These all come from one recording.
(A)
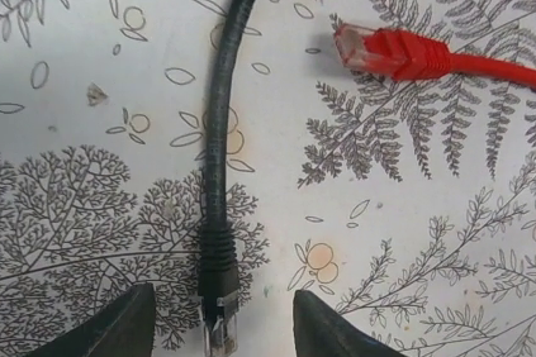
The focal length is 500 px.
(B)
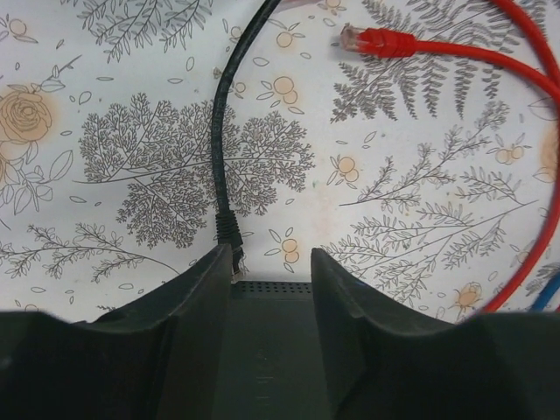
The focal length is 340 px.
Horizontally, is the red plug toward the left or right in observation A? Right.
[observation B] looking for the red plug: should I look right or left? Right.
